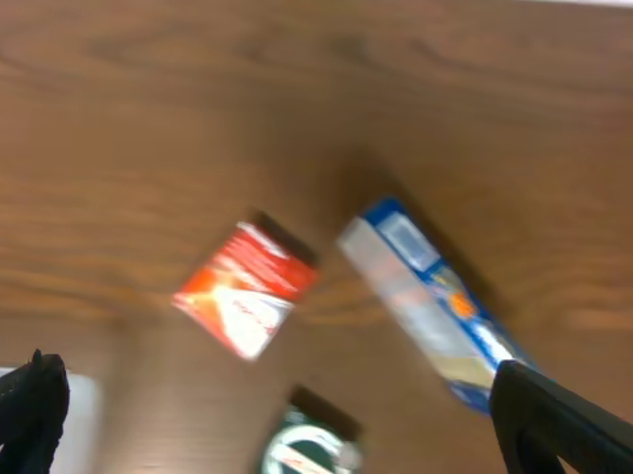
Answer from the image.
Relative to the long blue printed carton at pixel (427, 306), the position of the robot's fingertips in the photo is lower.
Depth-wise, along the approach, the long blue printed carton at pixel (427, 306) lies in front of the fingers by 0.16 m.
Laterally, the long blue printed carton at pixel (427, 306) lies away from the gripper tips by 0.10 m right.
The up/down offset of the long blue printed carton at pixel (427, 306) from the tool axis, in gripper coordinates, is 0.09 m down.
